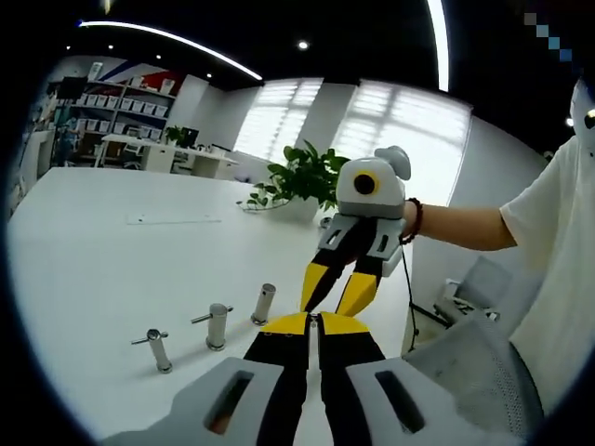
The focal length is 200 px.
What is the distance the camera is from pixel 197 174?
10.869 ft

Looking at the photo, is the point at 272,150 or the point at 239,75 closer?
the point at 272,150

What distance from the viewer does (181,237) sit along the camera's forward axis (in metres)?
0.38

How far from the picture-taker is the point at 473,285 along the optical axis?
133.4 centimetres

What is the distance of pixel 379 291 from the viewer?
1.665 feet

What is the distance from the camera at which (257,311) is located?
25.4cm

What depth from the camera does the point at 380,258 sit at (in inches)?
6.52

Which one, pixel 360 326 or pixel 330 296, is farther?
pixel 330 296

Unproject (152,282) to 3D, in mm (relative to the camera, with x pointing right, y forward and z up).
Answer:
(-243, 221, -87)

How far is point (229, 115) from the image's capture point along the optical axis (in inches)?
163.63

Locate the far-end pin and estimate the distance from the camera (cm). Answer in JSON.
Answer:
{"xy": [265, 303], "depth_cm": 24.8}

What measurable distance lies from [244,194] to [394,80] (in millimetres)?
2786

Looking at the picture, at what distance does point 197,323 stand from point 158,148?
9.658ft

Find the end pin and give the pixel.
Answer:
[156,348]

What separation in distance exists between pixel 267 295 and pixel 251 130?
167.40 inches

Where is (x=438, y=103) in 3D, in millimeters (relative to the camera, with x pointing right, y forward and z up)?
(1725, 1833, 1654)

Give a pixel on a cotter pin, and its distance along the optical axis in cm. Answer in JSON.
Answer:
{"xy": [202, 319], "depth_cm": 16.3}

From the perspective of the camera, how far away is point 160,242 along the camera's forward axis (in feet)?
1.05

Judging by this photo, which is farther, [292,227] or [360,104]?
[360,104]

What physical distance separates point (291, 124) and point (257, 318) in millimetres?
3523
